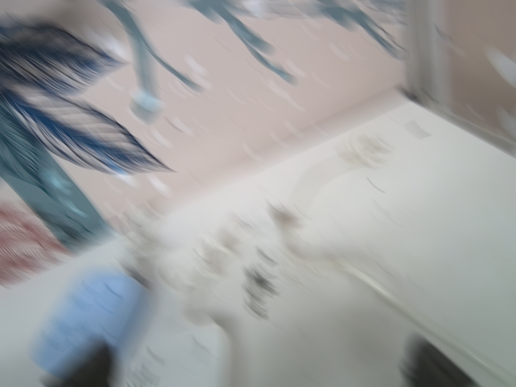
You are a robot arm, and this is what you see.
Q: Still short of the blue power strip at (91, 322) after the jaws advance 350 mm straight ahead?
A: no
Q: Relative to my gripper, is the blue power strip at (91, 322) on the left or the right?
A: left
